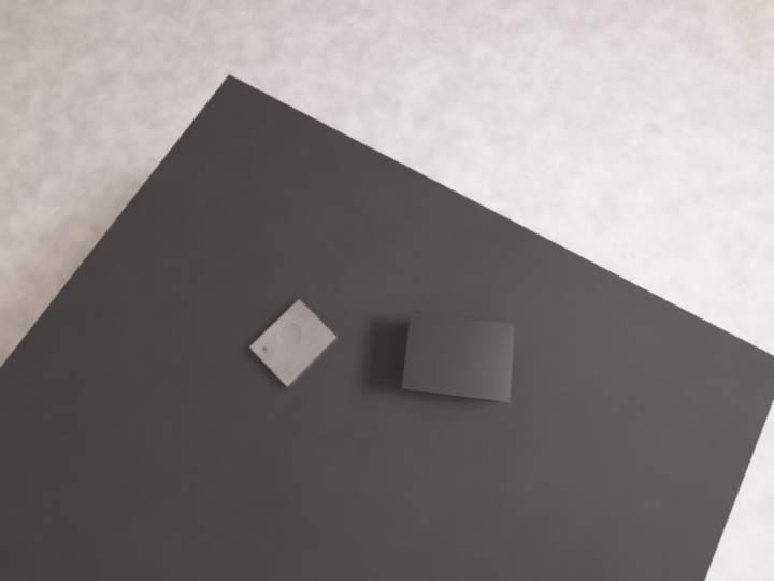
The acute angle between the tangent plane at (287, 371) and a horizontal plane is 0°.
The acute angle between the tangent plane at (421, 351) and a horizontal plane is 0°.
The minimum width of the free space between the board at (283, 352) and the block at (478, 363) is 7.7 cm.
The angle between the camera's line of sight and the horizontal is 76°.
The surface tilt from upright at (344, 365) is 90°.
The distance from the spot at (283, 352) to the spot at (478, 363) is 20.8 cm.
